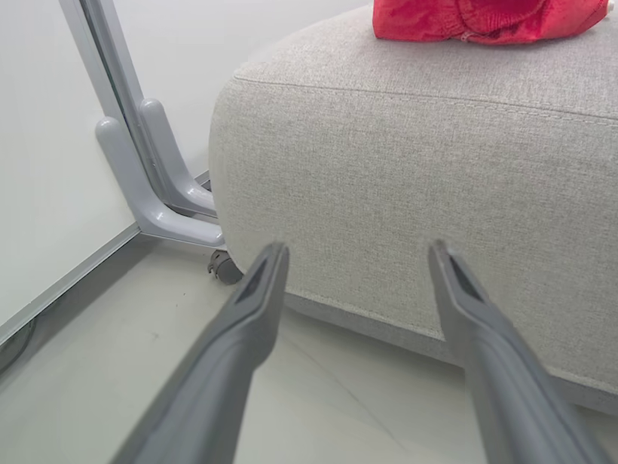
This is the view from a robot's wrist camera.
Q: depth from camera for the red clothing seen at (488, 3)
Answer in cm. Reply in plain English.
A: Roughly 23.0 cm.
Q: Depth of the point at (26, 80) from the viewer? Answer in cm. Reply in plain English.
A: Looks like 44.7 cm.
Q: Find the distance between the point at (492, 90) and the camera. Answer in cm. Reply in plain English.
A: Its depth is about 22.9 cm.
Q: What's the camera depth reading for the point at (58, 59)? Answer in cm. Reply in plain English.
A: 47.1 cm.
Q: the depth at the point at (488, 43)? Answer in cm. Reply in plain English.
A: Close to 24.8 cm.
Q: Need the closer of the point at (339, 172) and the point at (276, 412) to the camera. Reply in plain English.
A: The point at (339, 172) sits closer.
